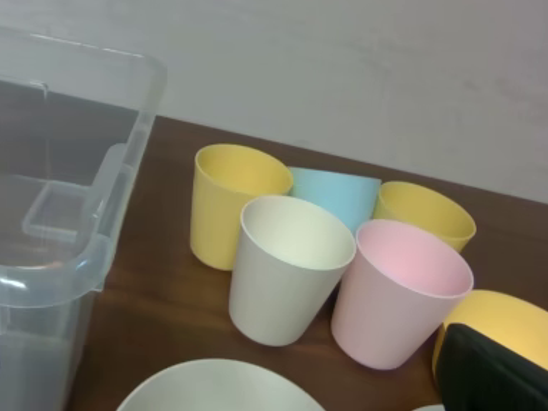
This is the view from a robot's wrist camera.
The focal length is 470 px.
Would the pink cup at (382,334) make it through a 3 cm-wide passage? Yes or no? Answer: No
